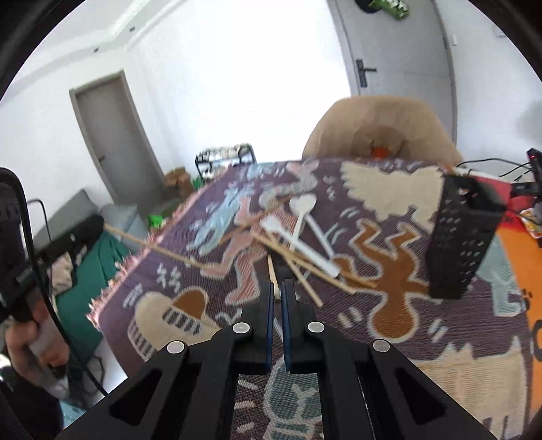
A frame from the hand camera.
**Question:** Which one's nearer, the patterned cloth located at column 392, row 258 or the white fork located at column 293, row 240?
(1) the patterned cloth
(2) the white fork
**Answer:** 1

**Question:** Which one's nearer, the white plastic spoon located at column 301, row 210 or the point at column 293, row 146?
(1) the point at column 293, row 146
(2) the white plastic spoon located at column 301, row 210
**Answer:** 2

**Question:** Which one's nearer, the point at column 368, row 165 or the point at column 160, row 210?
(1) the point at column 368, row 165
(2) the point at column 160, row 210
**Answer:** 1

